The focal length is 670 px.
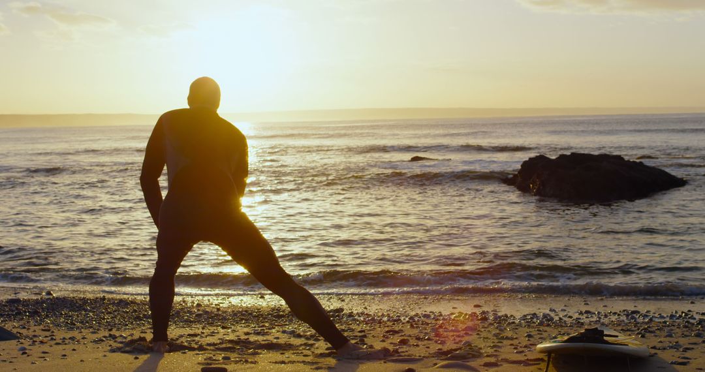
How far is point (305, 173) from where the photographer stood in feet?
93.2

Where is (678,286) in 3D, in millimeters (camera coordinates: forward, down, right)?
(7895, 1190, 3847)

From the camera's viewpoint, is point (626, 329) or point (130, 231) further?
point (130, 231)

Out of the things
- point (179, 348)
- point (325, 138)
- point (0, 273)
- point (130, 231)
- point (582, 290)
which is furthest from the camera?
point (325, 138)

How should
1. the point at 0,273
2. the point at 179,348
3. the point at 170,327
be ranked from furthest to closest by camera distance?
the point at 0,273 → the point at 170,327 → the point at 179,348

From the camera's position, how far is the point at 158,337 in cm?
479

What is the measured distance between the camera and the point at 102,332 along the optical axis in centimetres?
610

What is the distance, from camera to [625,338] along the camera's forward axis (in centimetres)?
496

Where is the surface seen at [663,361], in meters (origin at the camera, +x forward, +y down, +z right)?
(4.84, 1.27, 2.25)

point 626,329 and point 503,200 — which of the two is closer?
point 626,329

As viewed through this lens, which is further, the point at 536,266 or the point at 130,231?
the point at 130,231

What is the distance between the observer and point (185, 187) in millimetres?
4336

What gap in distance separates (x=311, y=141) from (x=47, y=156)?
27.6 metres

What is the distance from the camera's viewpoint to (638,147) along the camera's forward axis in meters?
40.5

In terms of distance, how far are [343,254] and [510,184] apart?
13010 millimetres

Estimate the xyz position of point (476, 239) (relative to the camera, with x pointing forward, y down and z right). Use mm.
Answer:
(11578, 920, 2152)

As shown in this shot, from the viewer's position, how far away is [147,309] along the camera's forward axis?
7.28 m

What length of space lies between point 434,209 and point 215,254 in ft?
22.9

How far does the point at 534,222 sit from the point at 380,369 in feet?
32.5

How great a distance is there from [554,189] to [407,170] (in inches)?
421

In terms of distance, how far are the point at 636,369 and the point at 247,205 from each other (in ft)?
47.8

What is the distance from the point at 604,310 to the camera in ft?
23.0

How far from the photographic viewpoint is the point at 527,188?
2002cm
